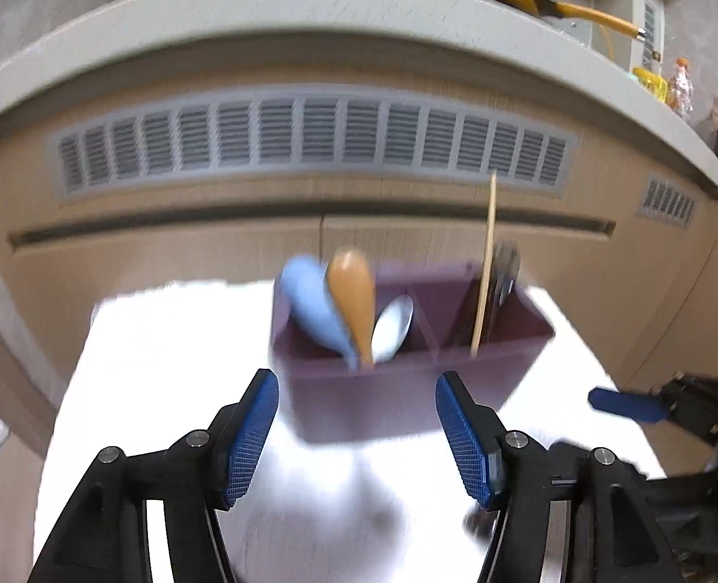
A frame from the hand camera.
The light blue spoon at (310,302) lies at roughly 0.200 metres from the camera.
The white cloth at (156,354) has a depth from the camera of 0.268 metres.
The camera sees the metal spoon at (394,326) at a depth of 0.227 metres.
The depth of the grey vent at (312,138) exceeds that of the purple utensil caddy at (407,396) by 0.066 metres.
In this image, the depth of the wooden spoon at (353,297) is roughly 0.201 metres.
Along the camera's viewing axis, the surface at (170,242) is 0.296 metres out.
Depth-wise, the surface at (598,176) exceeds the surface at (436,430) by 0.081 metres.
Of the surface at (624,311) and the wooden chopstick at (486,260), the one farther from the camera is the surface at (624,311).
